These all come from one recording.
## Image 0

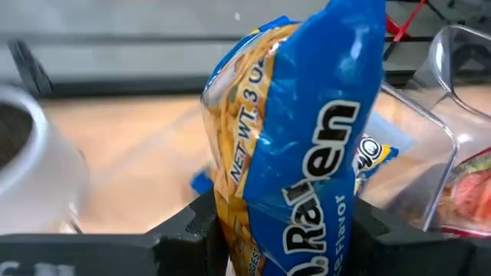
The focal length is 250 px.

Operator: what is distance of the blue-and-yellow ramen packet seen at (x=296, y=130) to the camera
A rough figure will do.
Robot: 2 inches
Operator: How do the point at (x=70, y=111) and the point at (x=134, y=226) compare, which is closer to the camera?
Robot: the point at (x=134, y=226)
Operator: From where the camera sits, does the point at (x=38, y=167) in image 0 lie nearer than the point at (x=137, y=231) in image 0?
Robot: yes
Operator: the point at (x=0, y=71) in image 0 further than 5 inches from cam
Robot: yes
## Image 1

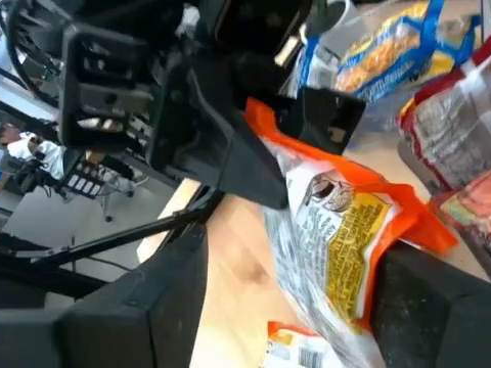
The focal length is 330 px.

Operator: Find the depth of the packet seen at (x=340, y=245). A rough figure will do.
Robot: 4 inches
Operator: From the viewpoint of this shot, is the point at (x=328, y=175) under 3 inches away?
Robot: no
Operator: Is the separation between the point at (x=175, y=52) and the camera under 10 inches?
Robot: yes
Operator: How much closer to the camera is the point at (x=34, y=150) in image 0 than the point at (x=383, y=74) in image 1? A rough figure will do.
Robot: 8 inches
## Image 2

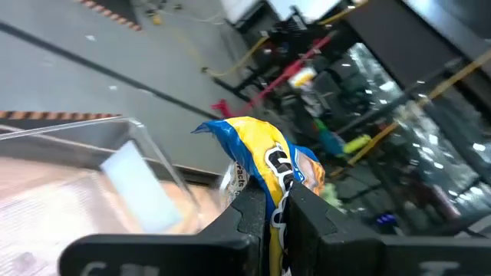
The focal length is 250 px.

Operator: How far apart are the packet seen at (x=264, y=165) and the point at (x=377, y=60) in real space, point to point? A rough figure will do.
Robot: 146 inches
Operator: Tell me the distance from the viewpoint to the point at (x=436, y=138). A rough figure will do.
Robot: 115 inches
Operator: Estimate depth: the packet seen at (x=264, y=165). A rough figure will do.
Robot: 4 inches
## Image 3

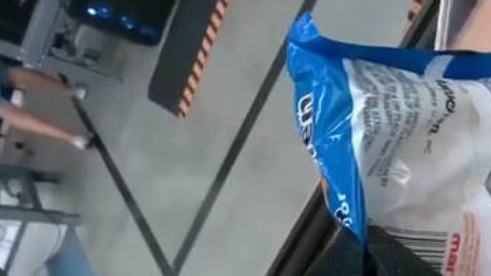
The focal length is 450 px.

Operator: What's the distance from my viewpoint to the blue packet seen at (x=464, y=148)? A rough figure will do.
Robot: 4 inches
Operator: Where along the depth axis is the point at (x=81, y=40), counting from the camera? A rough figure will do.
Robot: 119 inches
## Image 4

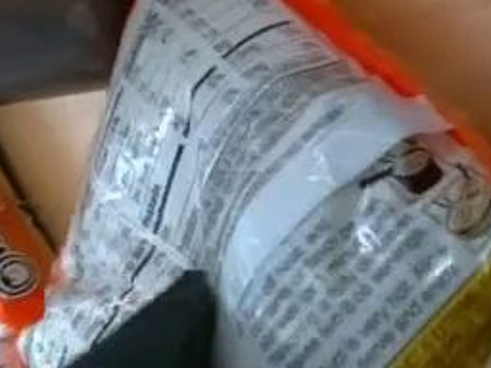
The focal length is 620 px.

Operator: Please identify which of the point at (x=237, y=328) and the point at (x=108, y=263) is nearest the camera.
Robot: the point at (x=237, y=328)
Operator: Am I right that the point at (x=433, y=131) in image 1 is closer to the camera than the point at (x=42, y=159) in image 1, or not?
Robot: yes
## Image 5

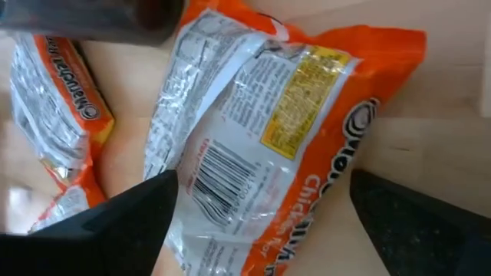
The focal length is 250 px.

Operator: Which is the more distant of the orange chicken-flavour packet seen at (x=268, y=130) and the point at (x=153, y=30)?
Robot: the point at (x=153, y=30)
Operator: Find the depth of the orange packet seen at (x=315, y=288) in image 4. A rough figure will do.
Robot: 3 inches
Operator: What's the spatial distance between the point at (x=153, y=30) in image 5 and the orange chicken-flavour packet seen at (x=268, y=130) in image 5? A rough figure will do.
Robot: 4 inches
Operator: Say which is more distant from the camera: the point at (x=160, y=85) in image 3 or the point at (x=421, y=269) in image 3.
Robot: the point at (x=160, y=85) in image 3
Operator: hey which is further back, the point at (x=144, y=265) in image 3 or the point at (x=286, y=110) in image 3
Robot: the point at (x=144, y=265) in image 3
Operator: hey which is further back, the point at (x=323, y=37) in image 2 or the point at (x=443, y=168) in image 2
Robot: the point at (x=443, y=168) in image 2
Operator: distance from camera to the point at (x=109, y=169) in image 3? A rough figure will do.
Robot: 106 inches
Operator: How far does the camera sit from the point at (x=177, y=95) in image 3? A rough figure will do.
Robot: 89 inches
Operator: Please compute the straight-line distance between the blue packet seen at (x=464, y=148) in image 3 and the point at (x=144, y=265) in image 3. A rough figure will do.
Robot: 85 inches
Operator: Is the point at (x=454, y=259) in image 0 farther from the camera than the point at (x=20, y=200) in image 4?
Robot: no
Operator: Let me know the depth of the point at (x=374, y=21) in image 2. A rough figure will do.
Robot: 127 inches
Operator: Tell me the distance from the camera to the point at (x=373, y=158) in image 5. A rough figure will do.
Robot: 4 inches
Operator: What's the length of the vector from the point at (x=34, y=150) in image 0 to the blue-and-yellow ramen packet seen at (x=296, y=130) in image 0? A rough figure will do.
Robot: 7 inches
